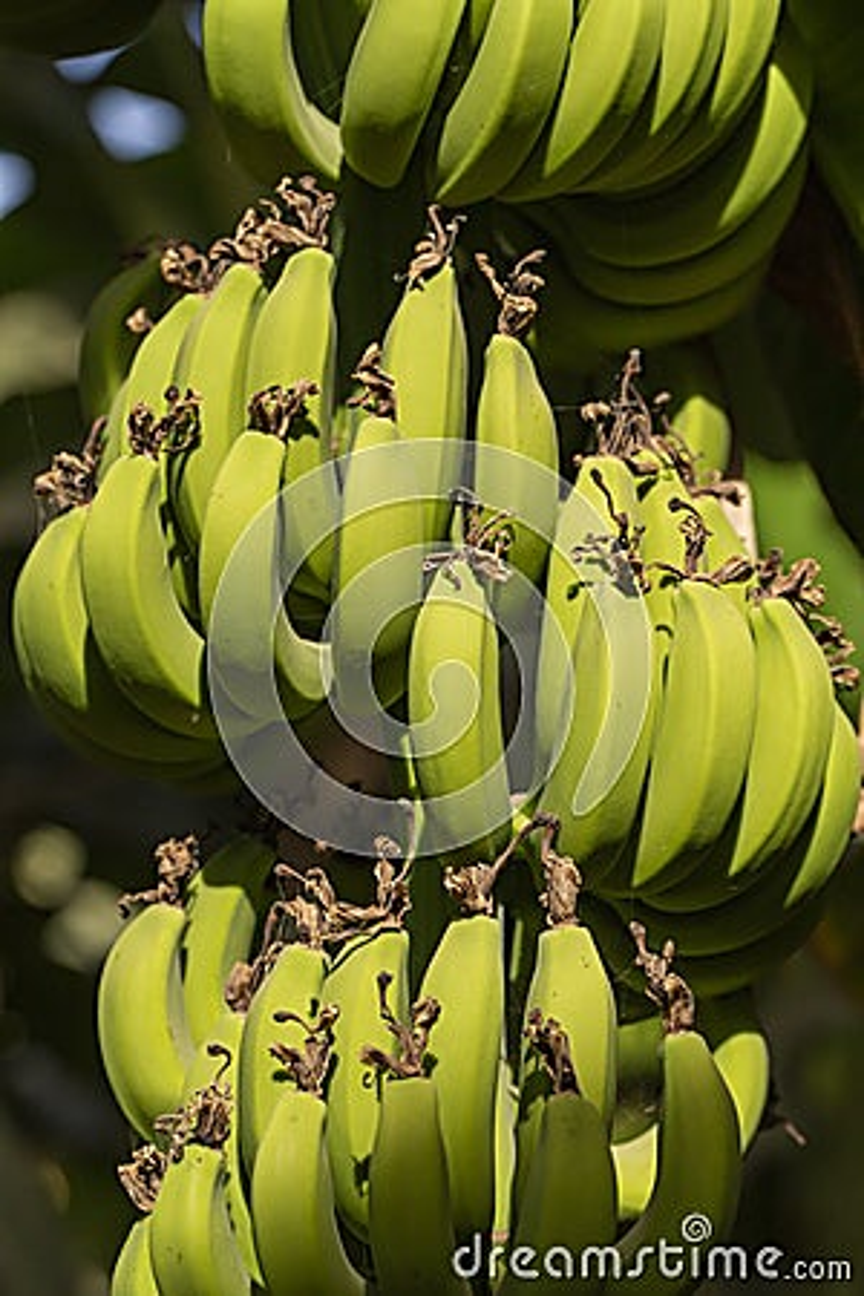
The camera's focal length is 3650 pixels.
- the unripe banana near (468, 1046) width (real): 0.03 meters
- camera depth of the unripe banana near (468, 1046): 1.48 meters
